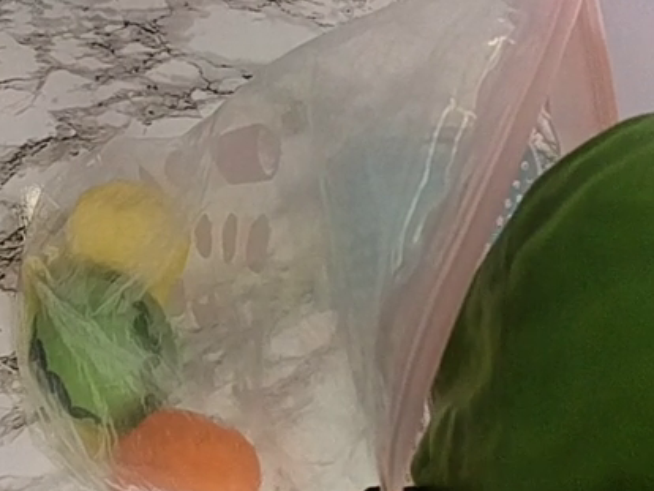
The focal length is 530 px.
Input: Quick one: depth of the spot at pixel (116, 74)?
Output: The depth is 368mm.
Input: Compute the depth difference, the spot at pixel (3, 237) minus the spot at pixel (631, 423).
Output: The spot at pixel (3, 237) sits 241mm further back.
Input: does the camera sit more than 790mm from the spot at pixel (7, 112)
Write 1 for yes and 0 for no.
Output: 0
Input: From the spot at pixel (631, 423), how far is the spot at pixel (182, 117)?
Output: About 381mm, straight-line.
